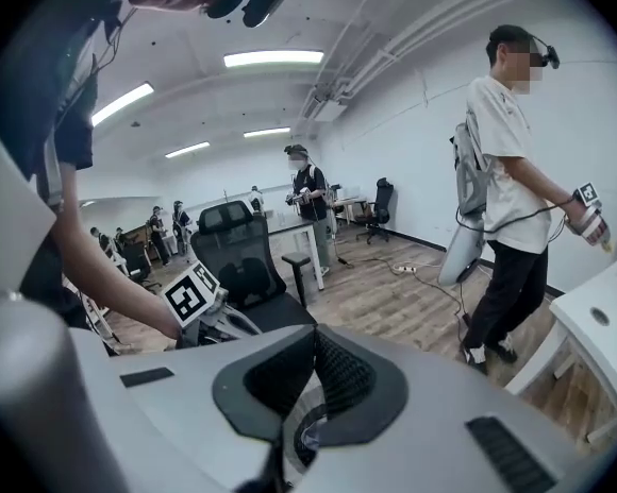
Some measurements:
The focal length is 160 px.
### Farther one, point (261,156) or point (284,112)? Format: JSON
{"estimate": "point (261,156)"}

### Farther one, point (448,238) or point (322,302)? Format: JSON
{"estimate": "point (448,238)"}

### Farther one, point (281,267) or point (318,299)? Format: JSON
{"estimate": "point (281,267)"}

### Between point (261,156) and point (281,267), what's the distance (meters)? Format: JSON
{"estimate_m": 4.17}

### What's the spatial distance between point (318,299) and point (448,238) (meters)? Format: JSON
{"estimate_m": 2.00}

